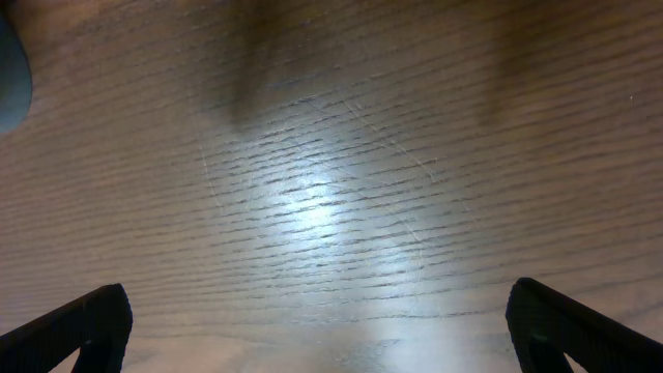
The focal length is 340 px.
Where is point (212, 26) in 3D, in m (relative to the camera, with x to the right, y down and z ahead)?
(-0.042, -0.057, 0.120)

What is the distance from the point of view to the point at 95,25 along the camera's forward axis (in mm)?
126

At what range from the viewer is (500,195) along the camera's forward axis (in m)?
0.14

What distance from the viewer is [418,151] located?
131 millimetres

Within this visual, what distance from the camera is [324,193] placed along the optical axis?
5.75 inches

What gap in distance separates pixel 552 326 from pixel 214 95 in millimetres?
129

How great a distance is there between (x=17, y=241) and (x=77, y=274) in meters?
0.04

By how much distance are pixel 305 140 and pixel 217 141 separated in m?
0.04

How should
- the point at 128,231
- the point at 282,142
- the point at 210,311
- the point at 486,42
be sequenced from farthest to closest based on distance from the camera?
the point at 210,311 → the point at 128,231 → the point at 282,142 → the point at 486,42

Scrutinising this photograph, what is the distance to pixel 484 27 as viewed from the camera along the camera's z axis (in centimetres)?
10.8

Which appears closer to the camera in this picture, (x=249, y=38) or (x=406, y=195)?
(x=249, y=38)

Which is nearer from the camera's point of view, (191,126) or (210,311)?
(191,126)

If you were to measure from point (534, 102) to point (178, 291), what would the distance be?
19.5cm

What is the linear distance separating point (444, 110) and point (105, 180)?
0.16 metres

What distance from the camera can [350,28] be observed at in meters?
0.11

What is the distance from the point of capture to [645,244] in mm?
135

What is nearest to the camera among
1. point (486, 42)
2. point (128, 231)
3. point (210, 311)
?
point (486, 42)

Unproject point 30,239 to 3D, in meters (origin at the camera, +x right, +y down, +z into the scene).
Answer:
(-0.168, 0.031, 0.188)

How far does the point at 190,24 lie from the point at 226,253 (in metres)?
0.11

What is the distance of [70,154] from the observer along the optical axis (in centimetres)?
15.6

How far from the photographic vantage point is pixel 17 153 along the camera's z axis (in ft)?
0.53

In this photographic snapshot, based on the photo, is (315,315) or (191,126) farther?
(315,315)

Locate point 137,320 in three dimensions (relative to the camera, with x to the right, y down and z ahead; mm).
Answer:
(-120, 85, 209)
